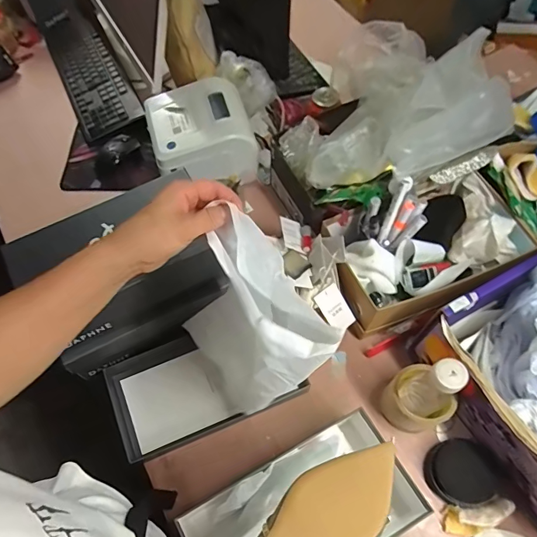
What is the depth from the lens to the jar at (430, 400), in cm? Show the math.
Edges: (382, 390), (463, 389)
Actual size across the line of sight ~ 11.3 cm
Size in the image = sqrt((463 - 382)**2 + (390 - 389)**2) = 81 px
Focal length ~ 400 px
Distance = focal length * actual size / size in the image = 400 * 11.3 / 81 = 55.8 cm
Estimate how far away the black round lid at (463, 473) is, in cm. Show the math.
Edges: (423, 474), (499, 474)
Actual size across the line of sight ~ 11.1 cm
Size in the image = 499 - 423 = 76 px
Distance = focal length * actual size / size in the image = 400 * 11.1 / 76 = 58.4 cm
